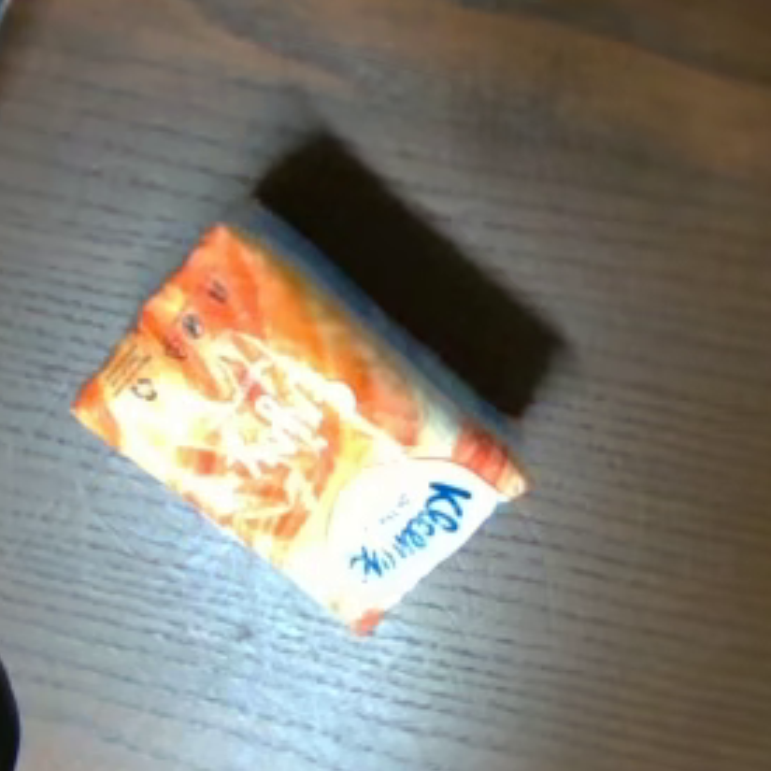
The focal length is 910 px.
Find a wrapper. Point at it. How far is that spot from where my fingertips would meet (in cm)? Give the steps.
Where the fingertips would meet: at (441, 697), depth ≈ 9.5 cm
Wrapper: at (267, 396), depth ≈ 16.1 cm
Ahead = object depth - fingertip depth = 16.1 - 9.5 = 6.6 cm
Right of the fingertips ≈ -3.1 cm
Down from the fingertips ≈ -2.9 cm
Total distance = sqrt(ahead^2 + right^2 + down^2) = sqrt(6.6^2 + (-3.1)^2 + (-2.9)^2) = 7.8 cm
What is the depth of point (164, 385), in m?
0.16
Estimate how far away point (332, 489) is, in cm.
16.7
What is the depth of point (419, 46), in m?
0.17
